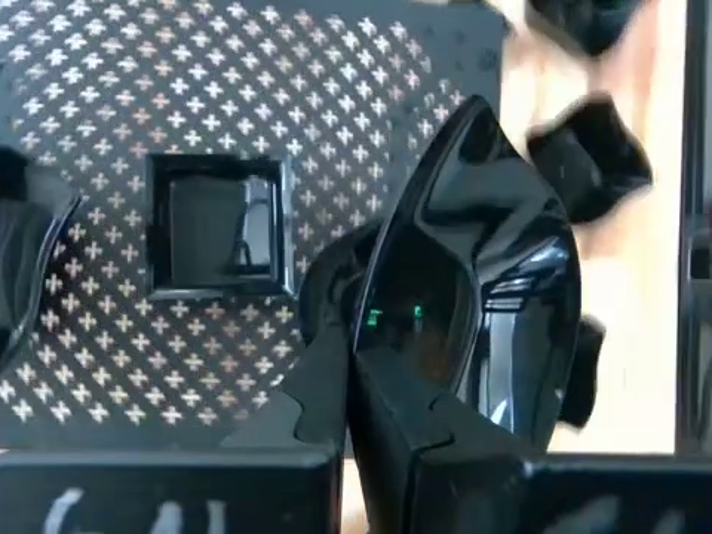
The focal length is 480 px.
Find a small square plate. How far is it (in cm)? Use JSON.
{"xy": [218, 193], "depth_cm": 21.5}
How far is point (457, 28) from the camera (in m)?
0.241
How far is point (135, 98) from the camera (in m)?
0.220
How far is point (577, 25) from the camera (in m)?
0.395
